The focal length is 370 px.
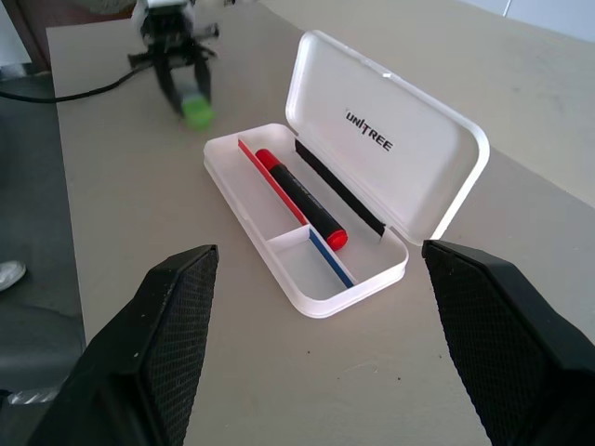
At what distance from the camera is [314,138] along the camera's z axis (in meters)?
0.333

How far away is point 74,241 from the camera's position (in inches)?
10.80

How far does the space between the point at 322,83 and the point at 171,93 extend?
0.168 m

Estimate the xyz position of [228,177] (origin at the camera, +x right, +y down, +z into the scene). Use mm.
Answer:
(-56, -38, 318)

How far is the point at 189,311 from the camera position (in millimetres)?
77

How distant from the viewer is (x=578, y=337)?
0.197 ft

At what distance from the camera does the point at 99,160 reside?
1.128ft

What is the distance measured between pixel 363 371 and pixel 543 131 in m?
0.343

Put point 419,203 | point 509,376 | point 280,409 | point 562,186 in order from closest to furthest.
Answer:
point 509,376, point 280,409, point 419,203, point 562,186

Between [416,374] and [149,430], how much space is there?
0.181 m

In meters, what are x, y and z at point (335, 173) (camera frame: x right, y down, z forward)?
(0.035, -0.041, 0.304)

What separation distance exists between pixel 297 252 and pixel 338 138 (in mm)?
106

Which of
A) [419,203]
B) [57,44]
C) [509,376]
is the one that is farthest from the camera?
[57,44]

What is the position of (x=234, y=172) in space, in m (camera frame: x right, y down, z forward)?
(-0.051, -0.044, 0.324)

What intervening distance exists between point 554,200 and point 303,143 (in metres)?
0.223

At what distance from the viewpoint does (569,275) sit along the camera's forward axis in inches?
10.07

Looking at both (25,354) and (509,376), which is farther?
(25,354)

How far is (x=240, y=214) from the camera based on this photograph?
0.275 metres

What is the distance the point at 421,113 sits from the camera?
22.6 cm

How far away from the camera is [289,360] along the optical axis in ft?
0.696

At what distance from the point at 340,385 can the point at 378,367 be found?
2.5 cm

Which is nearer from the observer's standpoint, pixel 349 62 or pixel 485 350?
pixel 485 350

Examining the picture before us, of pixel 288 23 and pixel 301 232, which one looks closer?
pixel 301 232
